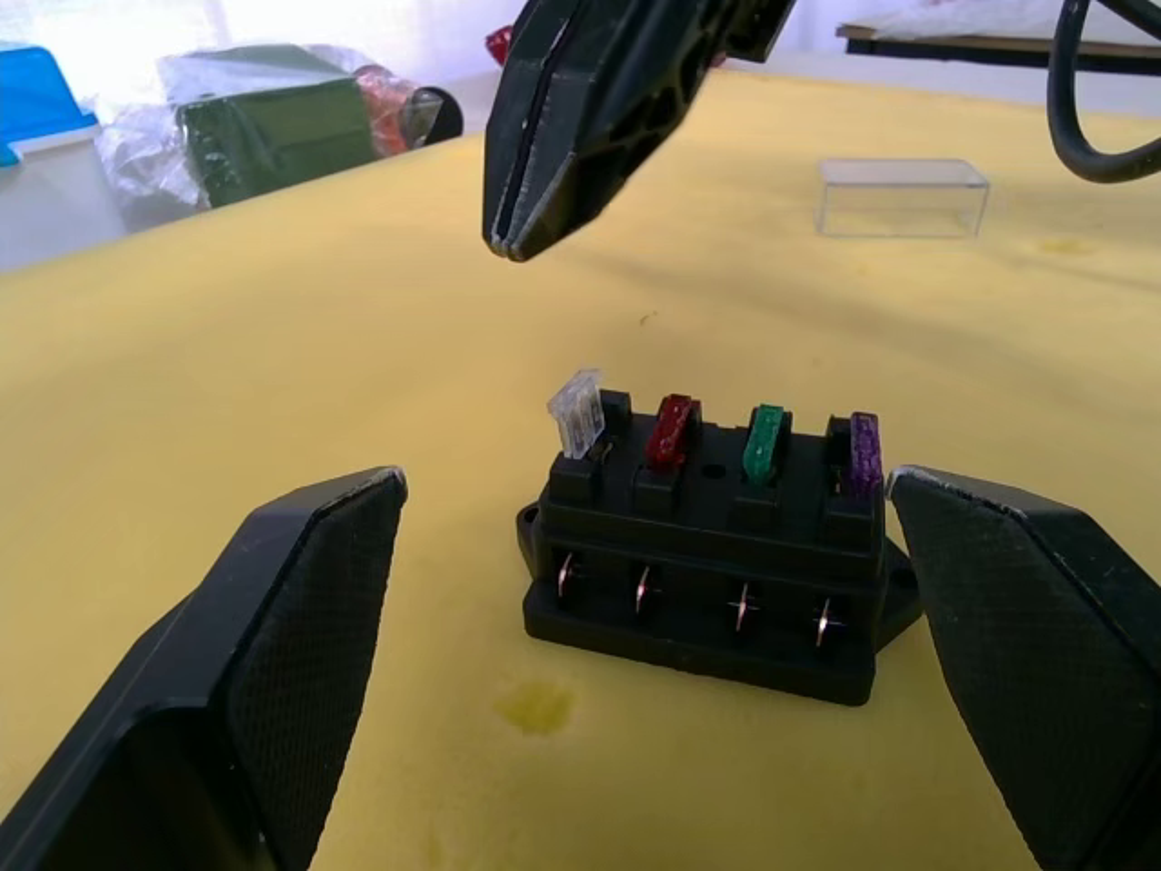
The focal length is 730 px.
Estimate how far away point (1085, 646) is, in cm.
6.4
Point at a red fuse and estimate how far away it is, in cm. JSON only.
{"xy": [679, 416], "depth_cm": 14.5}
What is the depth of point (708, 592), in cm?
13.4
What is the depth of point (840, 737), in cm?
11.9
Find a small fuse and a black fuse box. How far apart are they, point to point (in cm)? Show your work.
Small fuse: at (577, 412), depth ≈ 14.7 cm
Black fuse box: at (692, 567), depth ≈ 13.3 cm
Offset in the image plane ≈ 3.5 cm
Depth offset = 14.7 - 13.3 = 1.4 cm
Straight-line distance = sqrt(offset in the image plane^2 + depth offset^2) = sqrt(3.5^2 + 1.4^2) = 3.8 cm
